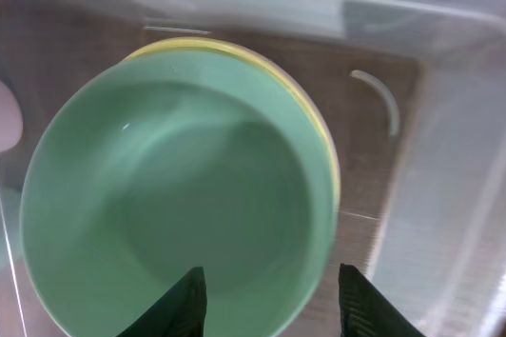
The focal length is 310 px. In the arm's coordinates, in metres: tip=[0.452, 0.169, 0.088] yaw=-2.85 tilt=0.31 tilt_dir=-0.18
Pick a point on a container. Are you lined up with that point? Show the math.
Container: pixel (455, 184)
Spot straight below the gripper: (310, 185)
Gap right in the image ≈ 0.075 m
Gap up in the image ≈ 0.009 m
Image right, in the arm's axes = (cos(yaw), sin(yaw)) = (cos(-2.85), sin(-2.85)) = (-0.958, -0.287)
Image up, in the arm's axes = (-sin(yaw), cos(yaw)) = (0.287, -0.958)
Move = gap right * image right + gap up * image up = 0.075 * (-0.958, -0.287) + 0.009 * (0.287, -0.958) = (-0.069, -0.030) m
Goal = tip + move = (0.452, 0.169) + (-0.069, -0.030) = (0.383, 0.139) m
Length of the move = sqrt((-0.069)^2 + (-0.030)^2) = 0.075 m
Lined up (within 0.02 m)? 0.075 >= 0.02, so no
